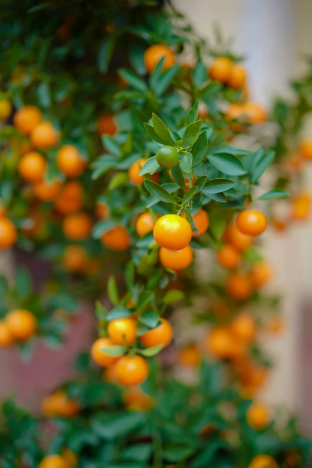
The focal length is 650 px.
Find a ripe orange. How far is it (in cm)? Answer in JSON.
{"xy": [172, 232], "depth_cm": 64.4}
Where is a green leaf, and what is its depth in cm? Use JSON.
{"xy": [227, 164], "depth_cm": 71.0}
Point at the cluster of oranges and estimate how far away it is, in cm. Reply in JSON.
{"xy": [128, 338], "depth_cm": 74.1}
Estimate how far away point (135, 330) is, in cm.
74.7
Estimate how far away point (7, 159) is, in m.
0.916
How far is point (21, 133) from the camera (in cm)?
92.6
